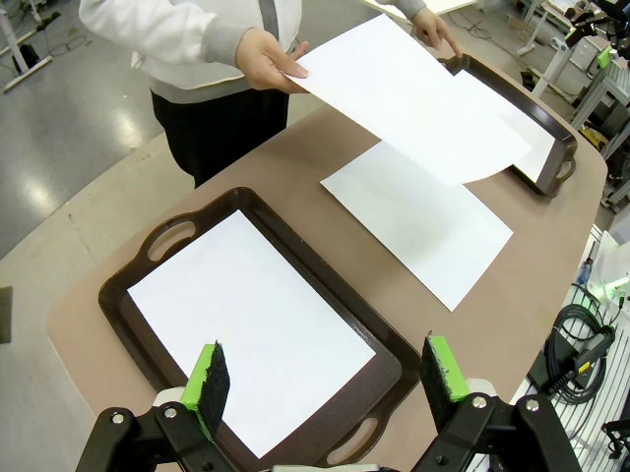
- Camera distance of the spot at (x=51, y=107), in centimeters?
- 179.4 cm
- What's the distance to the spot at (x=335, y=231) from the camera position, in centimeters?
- 55.0 cm
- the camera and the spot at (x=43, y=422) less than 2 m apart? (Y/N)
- Y
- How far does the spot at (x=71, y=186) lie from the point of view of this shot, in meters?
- 1.546 m
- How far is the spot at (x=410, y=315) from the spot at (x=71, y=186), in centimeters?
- 180.1 cm
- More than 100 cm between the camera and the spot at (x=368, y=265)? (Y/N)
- N
